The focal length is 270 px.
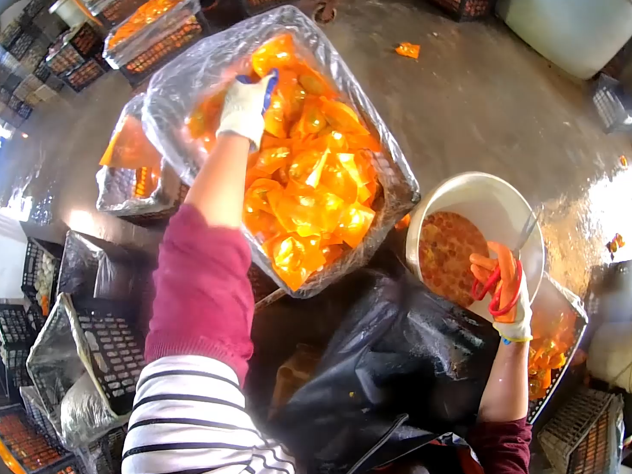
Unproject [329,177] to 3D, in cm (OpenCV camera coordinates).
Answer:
(2.2, -9.9, 43.4)

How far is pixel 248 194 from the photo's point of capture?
427mm

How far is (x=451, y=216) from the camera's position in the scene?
659mm

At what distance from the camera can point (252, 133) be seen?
1.062ft

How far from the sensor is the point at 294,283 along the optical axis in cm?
45.0

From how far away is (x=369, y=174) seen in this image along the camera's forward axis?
50.5cm

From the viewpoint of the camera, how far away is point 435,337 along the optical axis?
32.6 cm

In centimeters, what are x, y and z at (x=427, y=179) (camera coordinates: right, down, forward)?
(39.7, -20.3, 86.9)

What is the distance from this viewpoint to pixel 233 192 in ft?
0.992

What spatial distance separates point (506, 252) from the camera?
33.6cm

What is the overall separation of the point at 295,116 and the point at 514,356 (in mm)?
548

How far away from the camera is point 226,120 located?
31.1 centimetres

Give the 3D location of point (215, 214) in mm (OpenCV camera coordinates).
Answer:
(-116, -26, 290)
